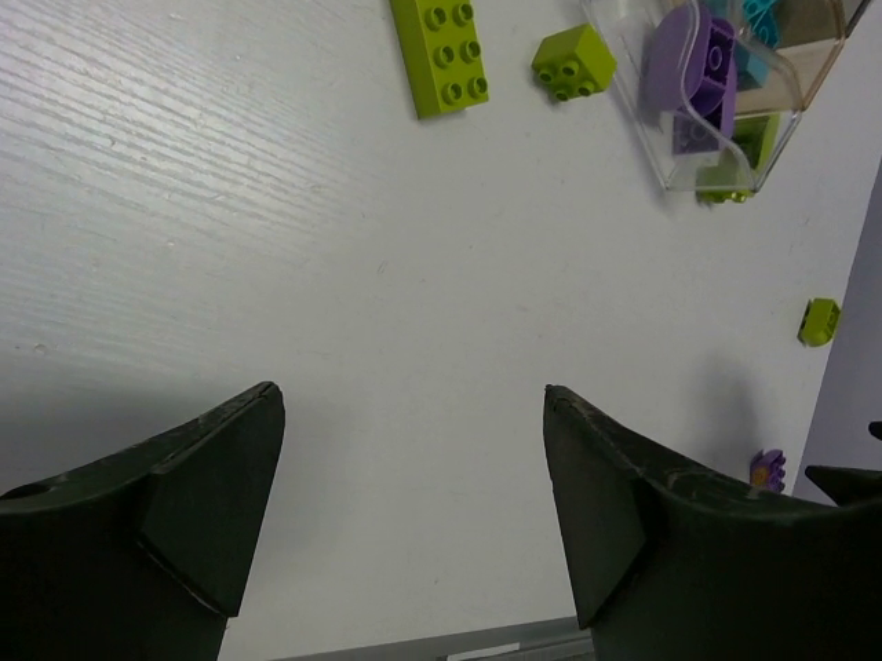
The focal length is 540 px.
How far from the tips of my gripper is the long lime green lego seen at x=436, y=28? ~178 millimetres.
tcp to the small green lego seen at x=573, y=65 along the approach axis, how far ~210 millimetres.
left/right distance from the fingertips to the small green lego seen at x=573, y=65 Right 80 millimetres.
